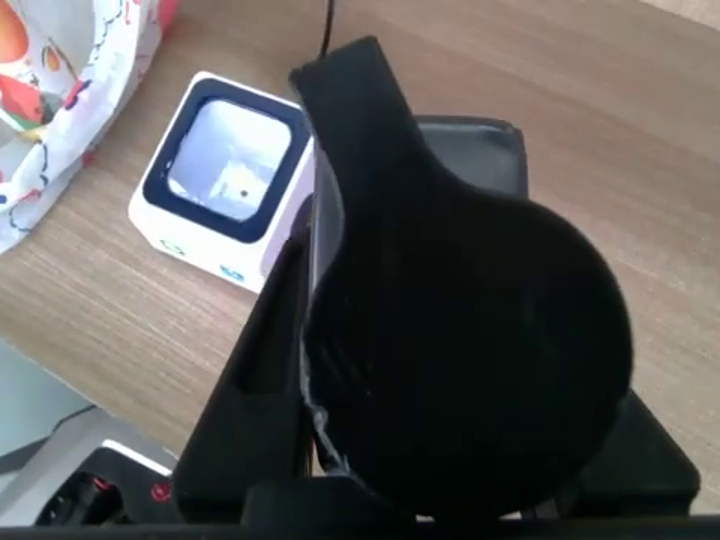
1. Is the scanner at (227, 179) nearer to the camera than the surface at (672, 116), or the other way round? Format: JSON
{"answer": "scanner at (227, 179)"}
2. Estimate how far from the lens the surface at (419, 63) is. (Unit: meters) Format: JSON
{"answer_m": 0.386}
3. Is the surface at (560, 83) less than 0.2m from the camera? Format: JSON
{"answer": false}
4. How far from the camera would you say the surface at (558, 189) is, in meters? Format: JSON
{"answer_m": 0.350}
5. How far away from the viewer does the surface at (647, 137) sit, in meters? Format: JSON
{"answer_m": 0.362}
6. Q: distance between the scanner at (227, 179) and the surface at (647, 137), in meters? Format: JSON
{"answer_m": 0.303}
7. How far away from the viewer does the surface at (171, 270) sit, in meters? Format: JSON
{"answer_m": 0.337}
